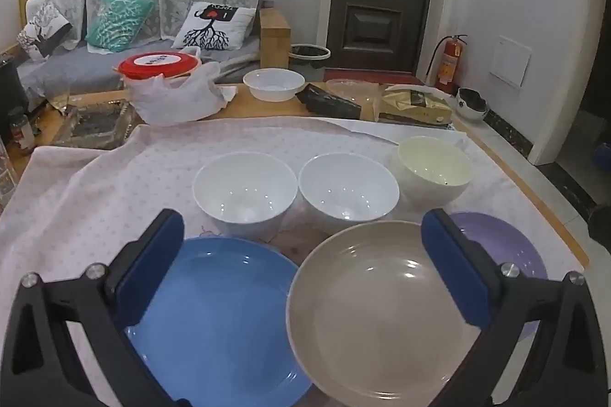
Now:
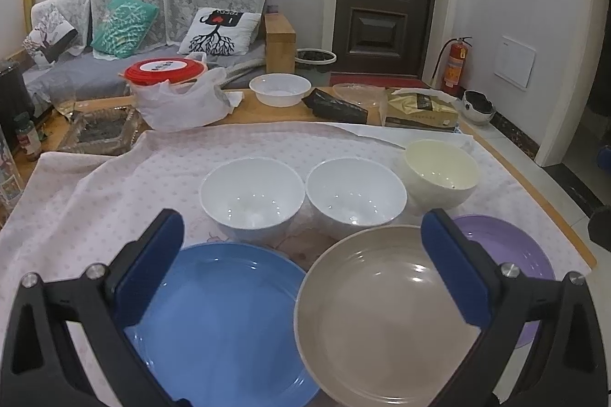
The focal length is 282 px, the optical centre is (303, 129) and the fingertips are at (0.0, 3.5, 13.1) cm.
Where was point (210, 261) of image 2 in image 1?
[203, 255]
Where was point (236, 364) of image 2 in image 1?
[229, 358]
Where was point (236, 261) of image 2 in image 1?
[229, 256]
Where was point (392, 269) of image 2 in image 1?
[384, 265]
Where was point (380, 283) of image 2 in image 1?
[373, 280]
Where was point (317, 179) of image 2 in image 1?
[310, 174]
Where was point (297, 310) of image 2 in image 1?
[289, 306]
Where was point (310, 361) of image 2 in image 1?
[303, 359]
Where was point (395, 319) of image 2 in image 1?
[389, 318]
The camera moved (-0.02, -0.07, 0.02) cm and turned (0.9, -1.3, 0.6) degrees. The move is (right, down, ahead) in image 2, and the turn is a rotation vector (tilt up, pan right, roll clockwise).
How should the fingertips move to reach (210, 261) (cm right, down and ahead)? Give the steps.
Match in image 1: (203, 255)
Lens distortion: too large to triangulate
Depth ≈ 26.4 cm
Right of the camera ≈ -9.9 cm
Down from the camera ≈ 14.0 cm
From the fingertips = (right, down, depth) - fingertips = (-9.9, 14.0, 26.4) - (0.0, 3.5, 13.1) = (-9.9, 10.5, 13.3) cm
Between the fingers? no
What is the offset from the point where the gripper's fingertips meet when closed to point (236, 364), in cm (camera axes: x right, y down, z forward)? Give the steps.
Match in image 1: (229, 358)
Lens distortion: too large to triangulate
Depth ≈ 17.8 cm
Right of the camera ≈ -5.9 cm
Down from the camera ≈ 20.7 cm
From the fingertips = (right, down, depth) - fingertips = (-5.9, 20.7, 17.8) - (0.0, 3.5, 13.1) = (-5.9, 17.2, 4.7) cm
Between the fingers? no
